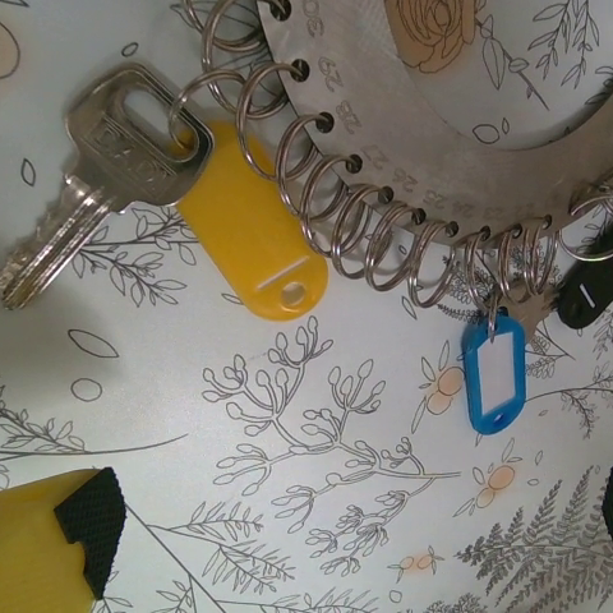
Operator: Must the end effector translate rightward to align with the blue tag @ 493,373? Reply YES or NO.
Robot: YES.
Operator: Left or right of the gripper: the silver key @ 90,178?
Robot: I'm going with left.
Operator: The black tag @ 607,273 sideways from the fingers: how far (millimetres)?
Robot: Roughly 82 mm to the right.
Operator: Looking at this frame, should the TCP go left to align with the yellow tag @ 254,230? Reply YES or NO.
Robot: YES.
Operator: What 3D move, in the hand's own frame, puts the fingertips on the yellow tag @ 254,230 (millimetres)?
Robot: It's 24 mm to the left, 39 mm up and 38 mm forward.
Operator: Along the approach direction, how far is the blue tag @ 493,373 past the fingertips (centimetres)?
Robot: The blue tag @ 493,373 is 6.5 cm ahead.
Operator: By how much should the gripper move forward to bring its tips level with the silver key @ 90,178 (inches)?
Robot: Estimated 1.1 in.
